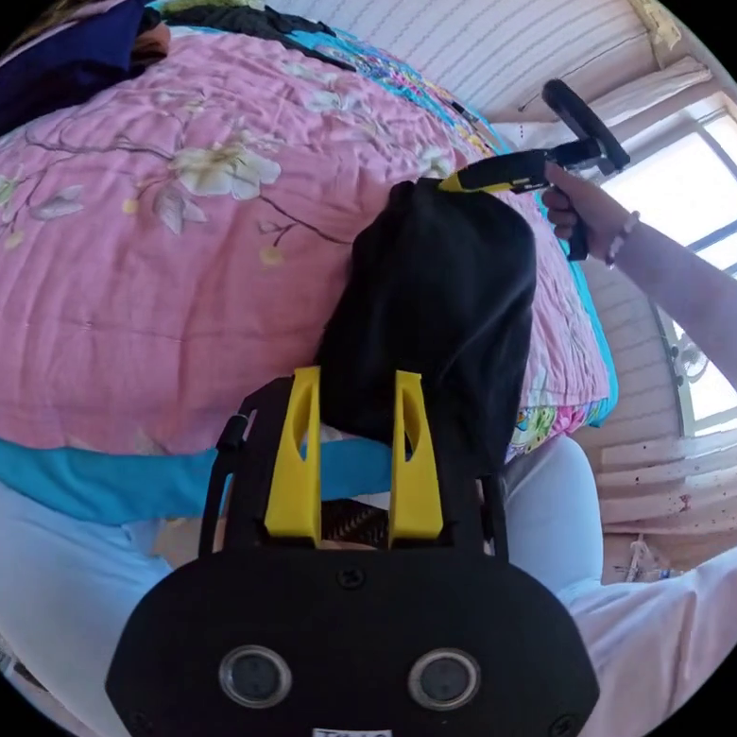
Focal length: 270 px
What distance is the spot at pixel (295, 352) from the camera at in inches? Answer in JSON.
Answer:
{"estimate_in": 9.3}
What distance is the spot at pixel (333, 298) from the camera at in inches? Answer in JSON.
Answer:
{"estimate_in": 10.5}
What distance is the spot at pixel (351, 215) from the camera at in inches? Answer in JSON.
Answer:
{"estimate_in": 12.8}
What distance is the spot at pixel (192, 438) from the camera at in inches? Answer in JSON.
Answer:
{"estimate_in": 7.2}
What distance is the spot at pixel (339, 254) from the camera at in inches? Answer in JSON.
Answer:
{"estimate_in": 11.3}
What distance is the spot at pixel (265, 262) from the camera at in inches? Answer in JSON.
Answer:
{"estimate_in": 9.4}
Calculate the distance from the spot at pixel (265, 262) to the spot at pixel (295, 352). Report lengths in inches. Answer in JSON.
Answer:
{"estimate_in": 3.9}
